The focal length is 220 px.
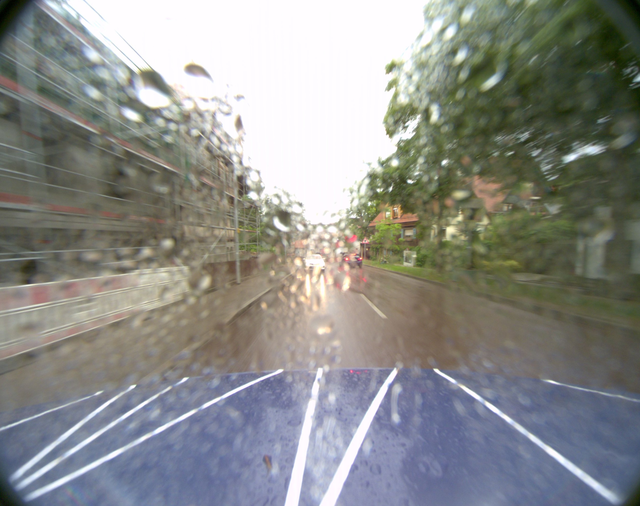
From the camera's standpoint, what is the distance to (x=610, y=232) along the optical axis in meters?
5.28

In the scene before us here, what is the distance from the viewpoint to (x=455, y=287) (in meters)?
8.63

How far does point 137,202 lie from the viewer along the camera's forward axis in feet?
30.9

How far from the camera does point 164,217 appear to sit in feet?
33.9

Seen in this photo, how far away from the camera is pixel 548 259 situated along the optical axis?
13972mm

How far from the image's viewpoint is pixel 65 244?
24.7ft

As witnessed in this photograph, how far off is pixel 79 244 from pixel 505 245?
937 inches

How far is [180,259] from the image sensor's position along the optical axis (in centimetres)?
1040

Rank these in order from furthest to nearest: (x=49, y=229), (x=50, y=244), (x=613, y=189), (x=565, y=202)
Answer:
(x=565, y=202) → (x=50, y=244) → (x=49, y=229) → (x=613, y=189)

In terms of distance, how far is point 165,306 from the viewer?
5931 millimetres

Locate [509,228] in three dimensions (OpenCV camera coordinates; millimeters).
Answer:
(14064, -2038, 16791)

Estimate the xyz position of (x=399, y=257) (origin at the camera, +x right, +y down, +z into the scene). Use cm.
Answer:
(942, 26, 2704)

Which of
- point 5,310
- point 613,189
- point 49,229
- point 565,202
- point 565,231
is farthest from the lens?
point 565,231

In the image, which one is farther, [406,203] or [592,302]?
[406,203]

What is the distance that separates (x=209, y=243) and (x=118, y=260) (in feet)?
13.5

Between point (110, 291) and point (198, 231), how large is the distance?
26.8ft

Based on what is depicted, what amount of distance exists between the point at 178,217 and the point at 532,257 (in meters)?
21.1

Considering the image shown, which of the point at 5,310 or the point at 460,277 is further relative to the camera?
the point at 460,277

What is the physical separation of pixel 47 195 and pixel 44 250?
253cm

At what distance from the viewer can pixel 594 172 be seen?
26.1 ft

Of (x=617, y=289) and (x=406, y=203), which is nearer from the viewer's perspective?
(x=617, y=289)

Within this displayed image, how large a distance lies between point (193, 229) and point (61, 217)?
5.88 meters

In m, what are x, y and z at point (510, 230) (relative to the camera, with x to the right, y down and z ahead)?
(14.17, -1.85, 16.87)
